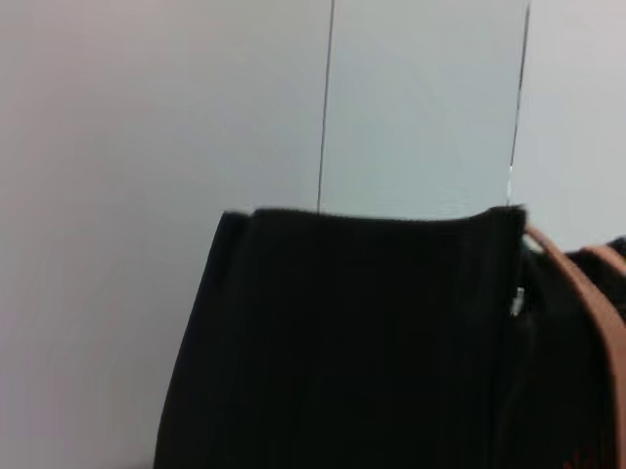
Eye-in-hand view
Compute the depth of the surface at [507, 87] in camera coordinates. It's roughly 81.1 centimeters from the lens.
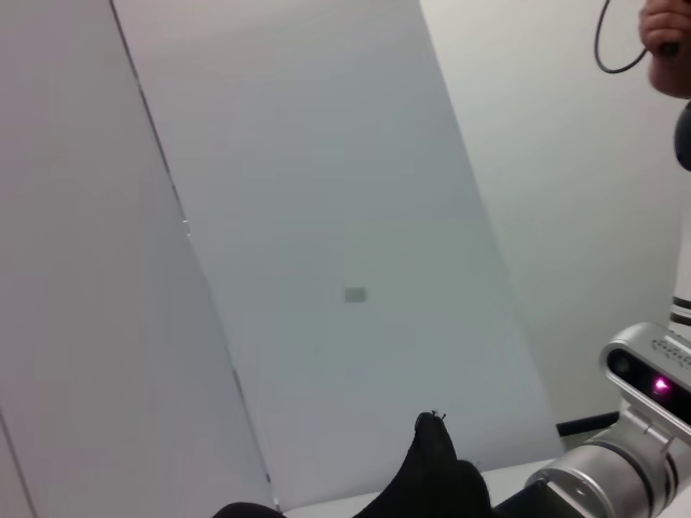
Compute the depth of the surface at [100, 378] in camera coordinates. It's roughly 69.3 centimeters from the lens.
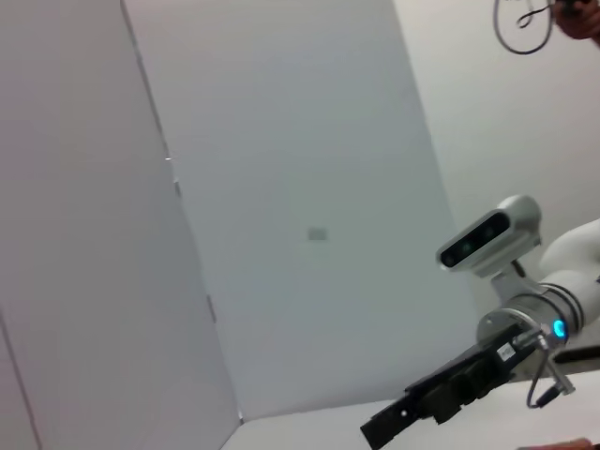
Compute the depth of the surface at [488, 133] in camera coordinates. It's roughly 195.4 centimeters from the lens.
